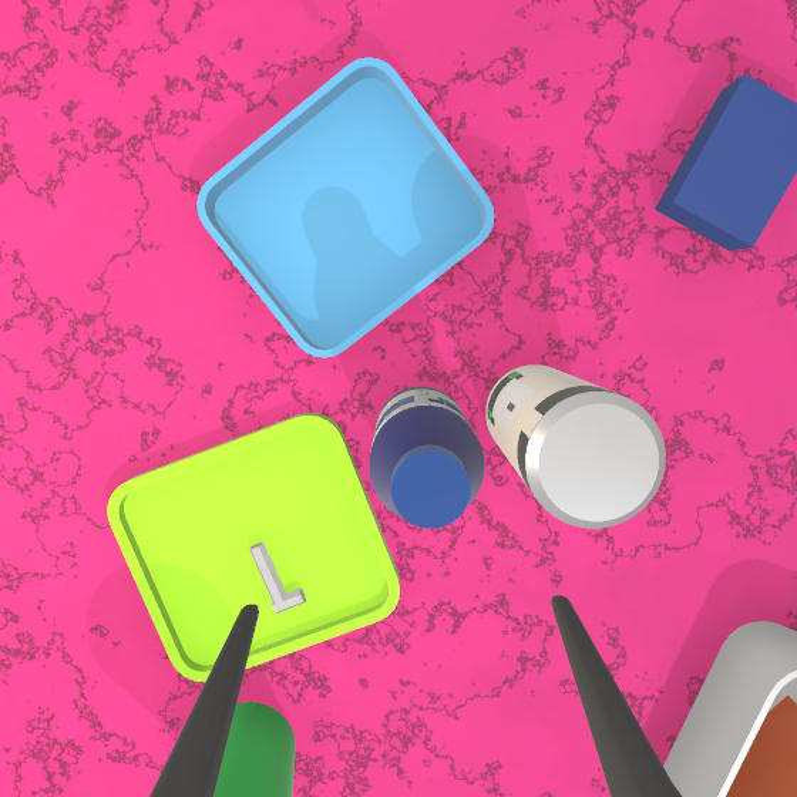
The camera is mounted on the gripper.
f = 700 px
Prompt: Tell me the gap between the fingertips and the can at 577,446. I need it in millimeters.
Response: Approximately 113 millimeters

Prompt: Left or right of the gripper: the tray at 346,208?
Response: Left

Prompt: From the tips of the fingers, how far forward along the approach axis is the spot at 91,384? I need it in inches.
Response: Approximately 8.9 inches

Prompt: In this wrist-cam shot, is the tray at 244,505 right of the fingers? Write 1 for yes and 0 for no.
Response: 0

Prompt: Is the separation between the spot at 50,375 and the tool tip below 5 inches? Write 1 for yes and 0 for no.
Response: 0

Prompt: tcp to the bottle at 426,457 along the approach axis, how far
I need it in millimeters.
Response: Approximately 94 millimeters

